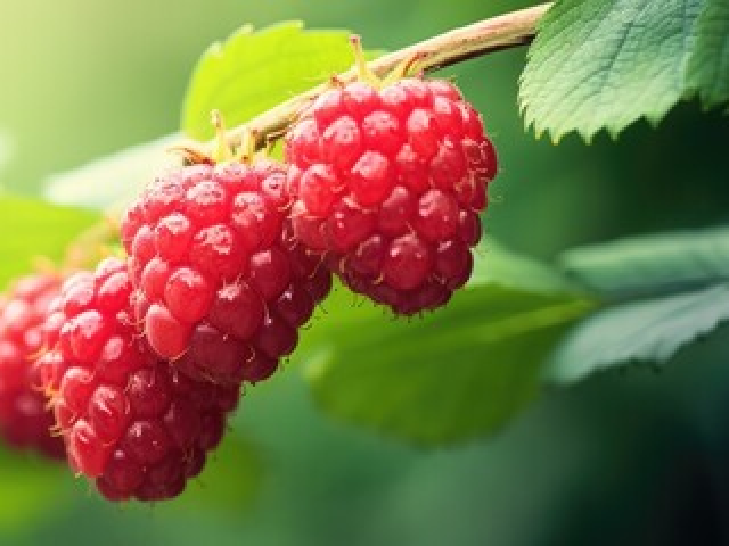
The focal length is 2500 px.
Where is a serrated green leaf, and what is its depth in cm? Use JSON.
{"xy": [443, 356], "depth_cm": 30.4}
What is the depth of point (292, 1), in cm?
39.2
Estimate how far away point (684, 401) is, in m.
0.335
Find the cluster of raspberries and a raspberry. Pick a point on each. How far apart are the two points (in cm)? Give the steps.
Cluster of raspberries: at (233, 283), depth ≈ 23.6 cm
Raspberry: at (124, 394), depth ≈ 24.6 cm
Difference across the image ≈ 1.5 cm
Depth difference = 24.6 - 23.6 = 1.0 cm
Distance = √(difference across the image² + depth difference²) = √(1.5² + 1.0²) = 1.8 cm
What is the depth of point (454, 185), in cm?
22.9
